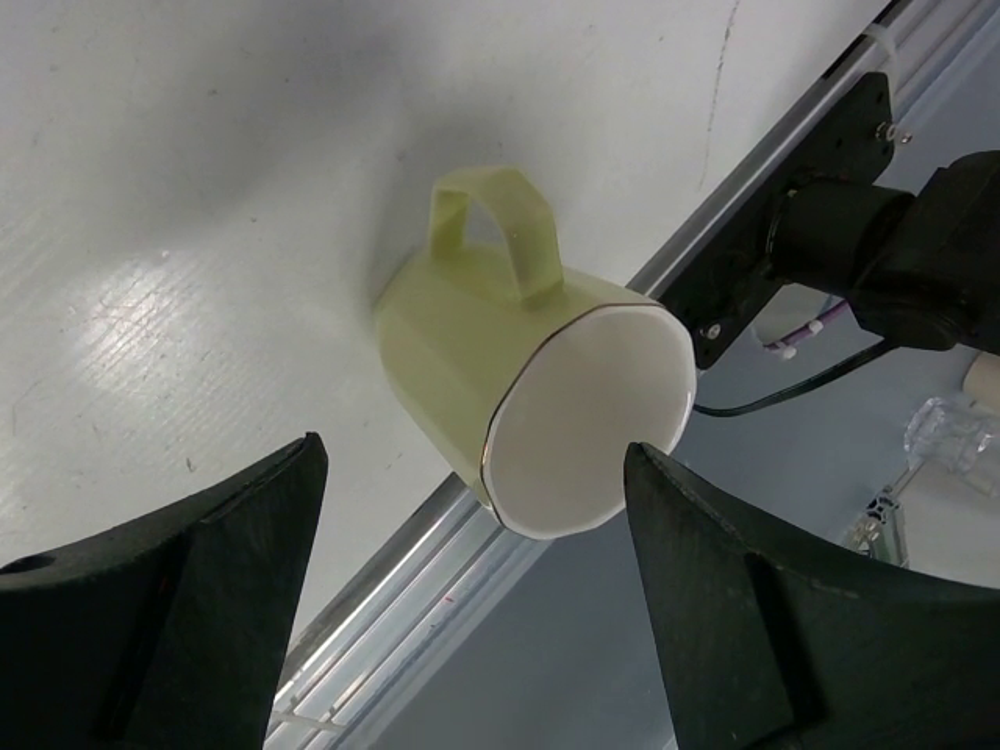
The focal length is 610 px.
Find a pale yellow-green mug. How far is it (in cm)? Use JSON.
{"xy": [533, 366], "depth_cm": 16.6}
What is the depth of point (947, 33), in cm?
39.3
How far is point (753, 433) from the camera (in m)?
0.477
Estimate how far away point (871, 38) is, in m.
0.360
